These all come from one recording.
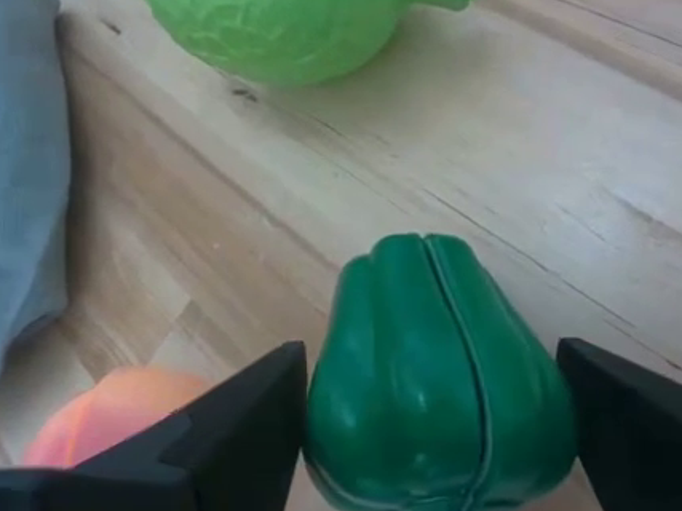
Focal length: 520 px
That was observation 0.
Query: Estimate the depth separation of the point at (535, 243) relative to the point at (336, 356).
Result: about 0.025 meters
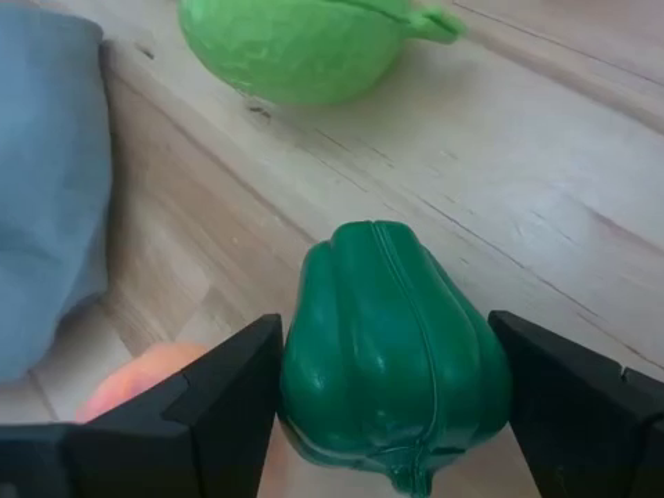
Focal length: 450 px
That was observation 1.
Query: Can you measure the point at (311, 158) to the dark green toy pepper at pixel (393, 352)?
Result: about 0.089 meters
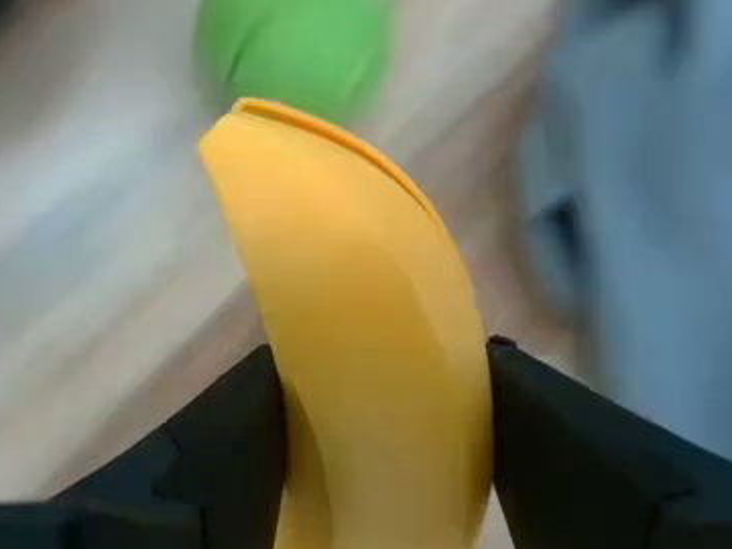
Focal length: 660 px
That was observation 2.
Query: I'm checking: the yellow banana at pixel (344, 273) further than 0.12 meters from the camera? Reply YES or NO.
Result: NO
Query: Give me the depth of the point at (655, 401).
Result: about 0.205 meters
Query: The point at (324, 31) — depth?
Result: about 0.164 meters
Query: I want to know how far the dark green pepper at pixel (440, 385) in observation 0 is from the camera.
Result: about 0.078 meters
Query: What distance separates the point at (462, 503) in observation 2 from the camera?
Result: about 0.090 meters
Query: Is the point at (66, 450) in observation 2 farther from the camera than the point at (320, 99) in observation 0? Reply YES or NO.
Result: YES
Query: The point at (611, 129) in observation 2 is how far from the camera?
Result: about 0.185 meters
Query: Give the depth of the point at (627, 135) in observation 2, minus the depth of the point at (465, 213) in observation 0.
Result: 0.060 meters
